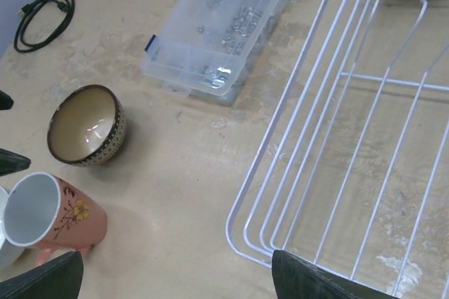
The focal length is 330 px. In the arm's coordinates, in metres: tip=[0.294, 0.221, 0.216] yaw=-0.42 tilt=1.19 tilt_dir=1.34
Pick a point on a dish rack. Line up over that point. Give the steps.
Dish rack: pixel (364, 196)
Where the gripper would land: (264, 287)
Gap right in the image: about 0.104 m
Gap up in the image: about 0.076 m
Image right, in the arm's axes = (cos(yaw), sin(yaw)) = (cos(-0.42), sin(-0.42)) = (0.913, -0.408)
Image up, in the arm's axes = (-sin(yaw), cos(yaw)) = (0.408, 0.913)
Move = gap right * image right + gap up * image up = 0.104 * (0.913, -0.408) + 0.076 * (0.408, 0.913) = (0.126, 0.027) m
New position = tip + move = (0.294, 0.221) + (0.126, 0.027) = (0.420, 0.248) m
Distance to move = sqrt(0.126^2 + 0.027^2) = 0.129 m
Lined up before moving (within 0.02 m)? 0.129 >= 0.02, so no
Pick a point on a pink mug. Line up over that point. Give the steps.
Pink mug: pixel (60, 226)
Where the gripper would land: (264, 287)
Gap right in the image: about -0.181 m
Gap up in the image: about 0.060 m
Image right, in the arm's axes = (cos(yaw), sin(yaw)) = (cos(-0.42), sin(-0.42)) = (0.913, -0.408)
Image up, in the arm's axes = (-sin(yaw), cos(yaw)) = (0.408, 0.913)
Move = gap right * image right + gap up * image up = -0.181 * (0.913, -0.408) + 0.060 * (0.408, 0.913) = (-0.141, 0.129) m
New position = tip + move = (0.294, 0.221) + (-0.141, 0.129) = (0.153, 0.350) m
Distance to move = sqrt((-0.141)^2 + 0.129^2) = 0.191 m
Lined up before moving (within 0.02 m)? 0.191 >= 0.02, so no
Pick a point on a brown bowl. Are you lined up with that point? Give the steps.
Brown bowl: pixel (86, 129)
Where the gripper would land: (264, 287)
Gap right in the image: about -0.223 m
Gap up in the image: about 0.225 m
Image right, in the arm's axes = (cos(yaw), sin(yaw)) = (cos(-0.42), sin(-0.42)) = (0.913, -0.408)
Image up, in the arm's axes = (-sin(yaw), cos(yaw)) = (0.408, 0.913)
Move = gap right * image right + gap up * image up = -0.223 * (0.913, -0.408) + 0.225 * (0.408, 0.913) = (-0.112, 0.296) m
New position = tip + move = (0.294, 0.221) + (-0.112, 0.296) = (0.182, 0.517) m
Distance to move = sqrt((-0.112)^2 + 0.296^2) = 0.316 m
Lined up (within 0.02 m)? 0.316 >= 0.02, so no
